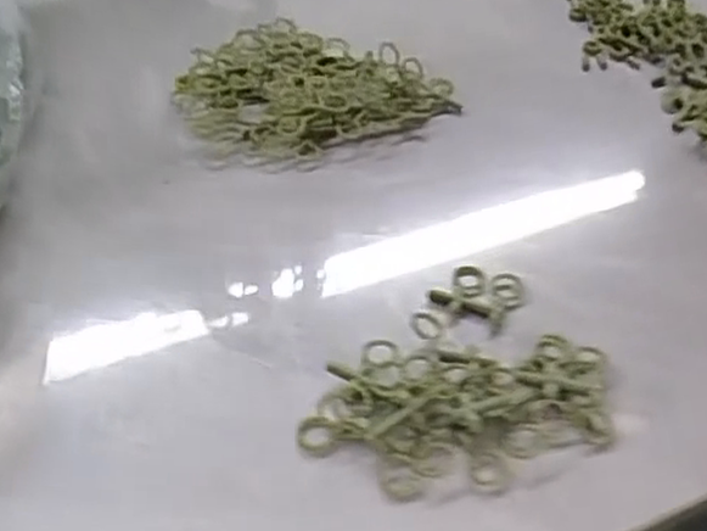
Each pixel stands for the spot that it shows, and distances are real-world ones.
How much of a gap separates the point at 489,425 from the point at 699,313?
9.8 centimetres

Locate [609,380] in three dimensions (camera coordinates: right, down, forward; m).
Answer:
(0.091, 0.041, 0.306)

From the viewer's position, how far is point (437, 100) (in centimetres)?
41.7

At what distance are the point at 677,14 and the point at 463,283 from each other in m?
0.24

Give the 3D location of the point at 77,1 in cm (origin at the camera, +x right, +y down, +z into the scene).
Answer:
(-14.5, -14.1, 48.8)

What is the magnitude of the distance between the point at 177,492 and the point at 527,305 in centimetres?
14.0

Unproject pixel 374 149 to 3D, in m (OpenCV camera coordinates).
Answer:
(0.010, -0.052, 0.397)

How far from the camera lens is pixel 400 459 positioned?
0.935 ft

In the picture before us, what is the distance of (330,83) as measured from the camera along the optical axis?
417 mm

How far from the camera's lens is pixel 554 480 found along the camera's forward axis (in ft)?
0.92

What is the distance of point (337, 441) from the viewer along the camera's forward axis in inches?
11.46

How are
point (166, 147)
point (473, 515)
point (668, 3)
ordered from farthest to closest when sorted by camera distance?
point (668, 3), point (166, 147), point (473, 515)

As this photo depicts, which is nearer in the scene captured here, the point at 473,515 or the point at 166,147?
the point at 473,515

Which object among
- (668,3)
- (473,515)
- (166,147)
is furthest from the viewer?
(668,3)

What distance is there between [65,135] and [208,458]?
174 mm

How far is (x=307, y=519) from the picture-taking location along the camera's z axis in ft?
0.91

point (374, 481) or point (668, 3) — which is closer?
point (374, 481)

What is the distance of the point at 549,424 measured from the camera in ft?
0.96

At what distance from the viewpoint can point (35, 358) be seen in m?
0.32

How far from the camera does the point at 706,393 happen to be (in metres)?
0.30

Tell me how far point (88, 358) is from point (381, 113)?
0.17m

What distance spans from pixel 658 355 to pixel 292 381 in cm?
13.1
